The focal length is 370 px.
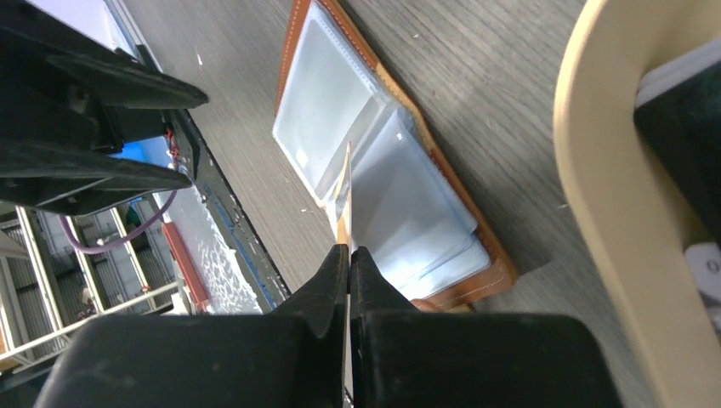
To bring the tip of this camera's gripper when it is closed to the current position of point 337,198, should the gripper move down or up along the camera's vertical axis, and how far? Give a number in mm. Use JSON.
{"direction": "up", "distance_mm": 23}

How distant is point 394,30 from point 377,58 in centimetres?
1.4

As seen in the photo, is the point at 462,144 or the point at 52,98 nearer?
the point at 462,144

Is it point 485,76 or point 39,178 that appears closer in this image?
point 485,76

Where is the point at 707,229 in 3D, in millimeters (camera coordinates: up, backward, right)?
(-4, -74, 72)

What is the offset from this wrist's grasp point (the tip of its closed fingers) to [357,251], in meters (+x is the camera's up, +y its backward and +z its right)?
(0.003, 0.016, 0.004)

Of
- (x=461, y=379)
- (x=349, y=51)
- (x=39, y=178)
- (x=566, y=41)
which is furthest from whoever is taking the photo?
(x=39, y=178)

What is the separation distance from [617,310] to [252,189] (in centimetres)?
31.1

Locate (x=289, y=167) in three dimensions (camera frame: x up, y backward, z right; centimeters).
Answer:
(2.9, -26.2, -4.7)

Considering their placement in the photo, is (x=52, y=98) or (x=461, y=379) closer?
(x=461, y=379)

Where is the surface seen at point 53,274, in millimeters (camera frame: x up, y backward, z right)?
(-624, -3461, -2884)

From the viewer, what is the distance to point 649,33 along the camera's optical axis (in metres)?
0.07

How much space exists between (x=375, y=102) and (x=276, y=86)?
106 mm

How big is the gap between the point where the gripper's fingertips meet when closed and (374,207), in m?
0.03

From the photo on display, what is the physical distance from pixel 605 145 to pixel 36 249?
4.56 meters

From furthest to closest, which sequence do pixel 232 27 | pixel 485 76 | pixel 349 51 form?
pixel 232 27, pixel 349 51, pixel 485 76

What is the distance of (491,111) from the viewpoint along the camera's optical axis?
0.404 feet

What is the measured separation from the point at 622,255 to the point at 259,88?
9.53 inches

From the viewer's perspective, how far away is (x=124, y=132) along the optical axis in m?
0.44

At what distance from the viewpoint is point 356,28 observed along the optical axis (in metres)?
0.16

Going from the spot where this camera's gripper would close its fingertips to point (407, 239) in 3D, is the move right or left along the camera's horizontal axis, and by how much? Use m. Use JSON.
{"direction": "right", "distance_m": 0.026}

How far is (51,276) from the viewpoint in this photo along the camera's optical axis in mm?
3436

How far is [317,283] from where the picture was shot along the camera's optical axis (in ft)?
0.33

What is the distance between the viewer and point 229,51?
280 millimetres

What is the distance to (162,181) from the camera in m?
0.19

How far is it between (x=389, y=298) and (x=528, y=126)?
7.1cm

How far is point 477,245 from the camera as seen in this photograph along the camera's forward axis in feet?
0.45
